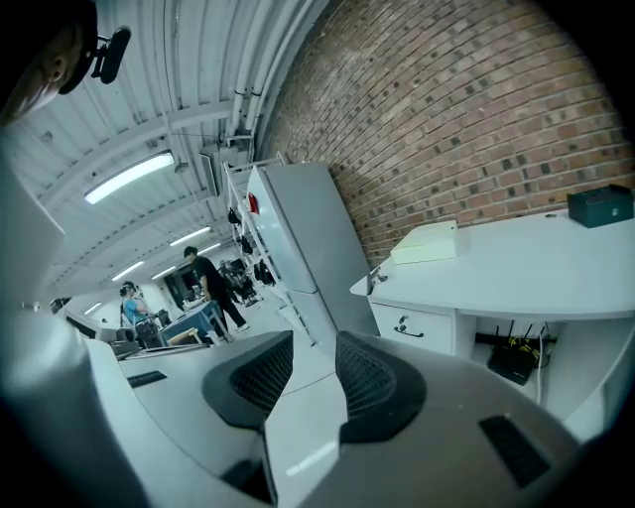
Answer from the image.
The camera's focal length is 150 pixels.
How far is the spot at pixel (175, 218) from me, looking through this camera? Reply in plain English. Close to 2.765 m.
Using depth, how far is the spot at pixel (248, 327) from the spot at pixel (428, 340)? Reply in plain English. Looks like 2.750 m.
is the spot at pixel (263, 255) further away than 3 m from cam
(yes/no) no
